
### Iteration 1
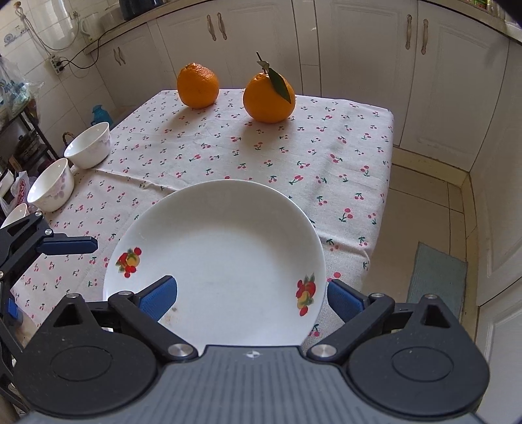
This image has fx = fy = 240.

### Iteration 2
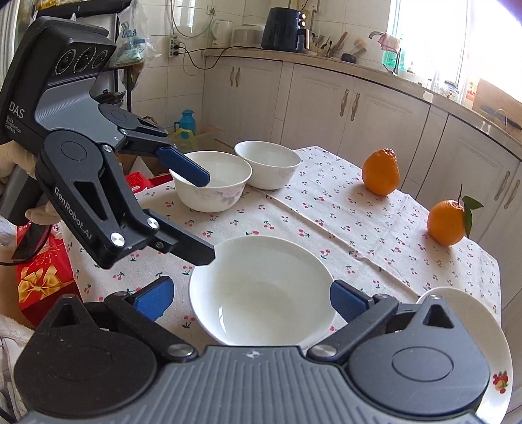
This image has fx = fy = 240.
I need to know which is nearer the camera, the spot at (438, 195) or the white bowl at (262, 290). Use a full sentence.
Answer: Depth-wise, of the spot at (438, 195) and the white bowl at (262, 290), the nearer is the white bowl at (262, 290).
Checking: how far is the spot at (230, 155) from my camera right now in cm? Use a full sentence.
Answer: The camera sees the spot at (230, 155) at a depth of 35.6 cm.
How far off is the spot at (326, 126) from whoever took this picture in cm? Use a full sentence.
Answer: The distance between the lens and the spot at (326, 126) is 114.2 cm.
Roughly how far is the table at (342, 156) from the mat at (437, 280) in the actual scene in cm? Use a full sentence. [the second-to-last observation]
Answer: The direct distance between the table at (342, 156) and the mat at (437, 280) works out to 69.4 cm.
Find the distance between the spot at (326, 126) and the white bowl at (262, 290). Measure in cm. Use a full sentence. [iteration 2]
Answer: The segment joining the spot at (326, 126) and the white bowl at (262, 290) has a length of 113.9 cm.
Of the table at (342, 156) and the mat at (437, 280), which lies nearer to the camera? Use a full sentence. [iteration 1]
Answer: For the table at (342, 156) versus the mat at (437, 280), closer to the camera is the table.
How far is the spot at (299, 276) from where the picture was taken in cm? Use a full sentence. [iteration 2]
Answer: Measured from the camera, the spot at (299, 276) is 21.2 cm away.
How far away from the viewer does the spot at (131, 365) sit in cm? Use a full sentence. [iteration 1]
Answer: The spot at (131, 365) has a depth from the camera of 4.5 cm.
